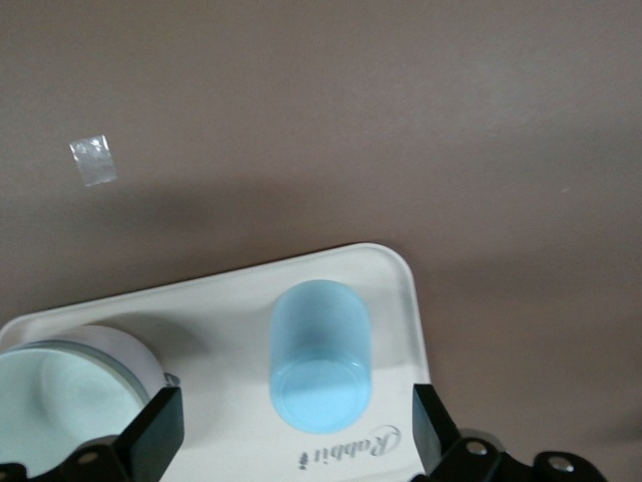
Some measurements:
Q1. Should someone behind the camera, looking the same way, grab the cream tray at 212,302 with their left or right hand if they want to reach across their body?
A1. right

Q2. If the hand sits mid-frame, which side of it, left or right, has more room to spare because of the cream tray at 212,302?
A2. right

